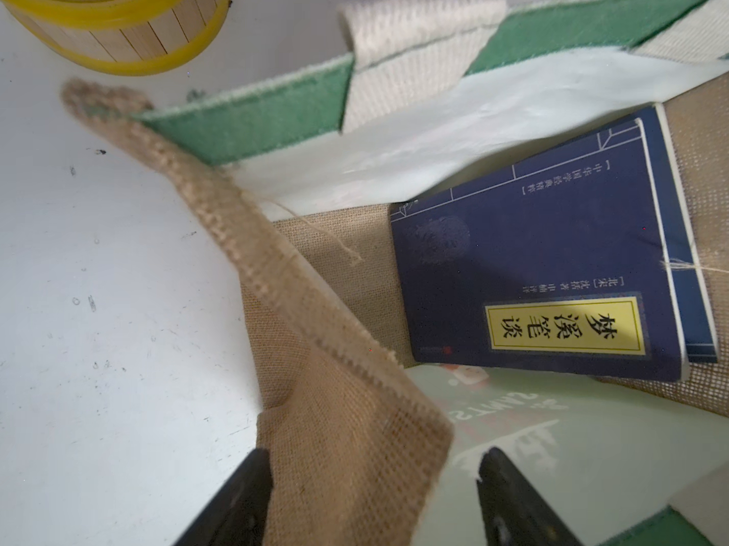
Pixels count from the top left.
Taking the gripper as zero, is the navy book's sideways error toward the camera's right or left?

right

Counting pixel columns from the left edge, does the yellow steamer basket at (142, 32) come after the middle column?

no

To push the navy book off the nearer of the photo's left and right edges, which side of it do I poke, left or right?

left

If the hand sits mid-frame, which side of it, right or left, has less room to spare because of the yellow steamer basket at (142, 32)?

left

